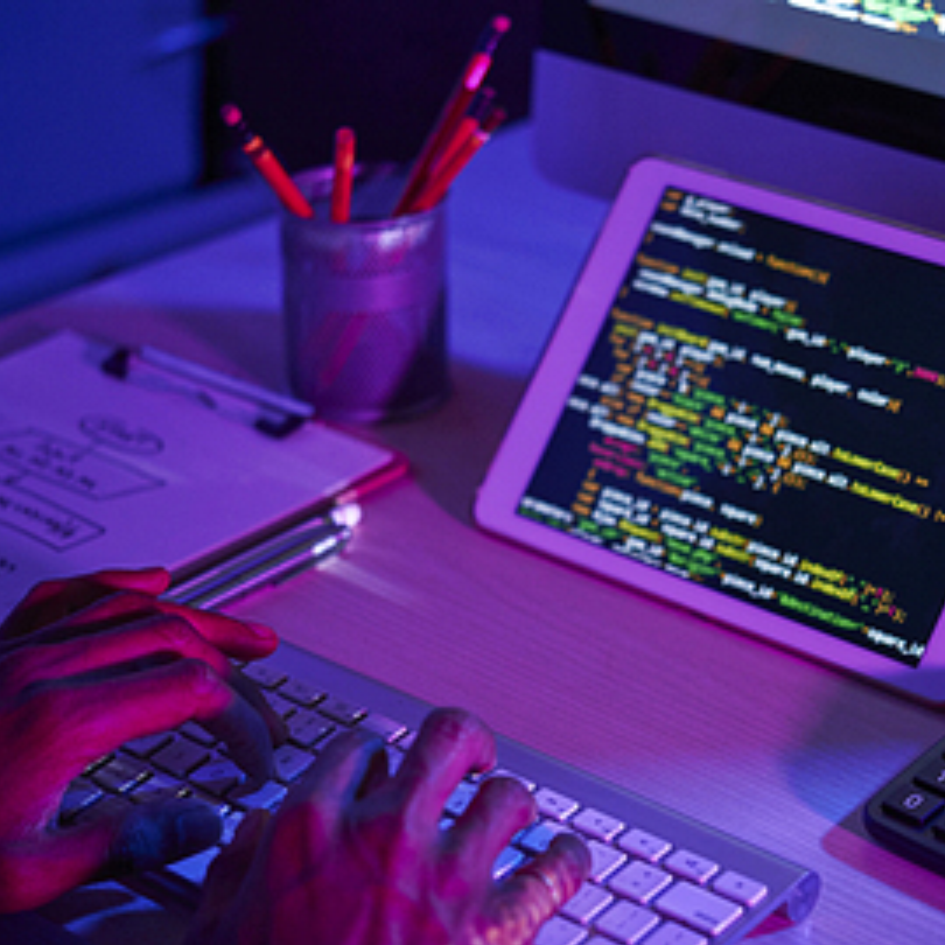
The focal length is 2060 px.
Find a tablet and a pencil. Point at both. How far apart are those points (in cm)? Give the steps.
Tablet: at (806, 425), depth ≈ 72.2 cm
Pencil: at (453, 113), depth ≈ 79.9 cm
Gap across the image ≈ 18.4 cm
Depth gap = 79.9 - 72.2 = 7.7 cm
Straight-line distance = sqrt(gap across the image^2 + depth gap^2) = sqrt(18.4^2 + 7.7^2) = 19.9 cm
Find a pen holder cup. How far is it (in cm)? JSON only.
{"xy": [365, 302], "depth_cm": 79.4}
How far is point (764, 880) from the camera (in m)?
0.599
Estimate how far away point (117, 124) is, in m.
1.098
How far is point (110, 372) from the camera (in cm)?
83.0
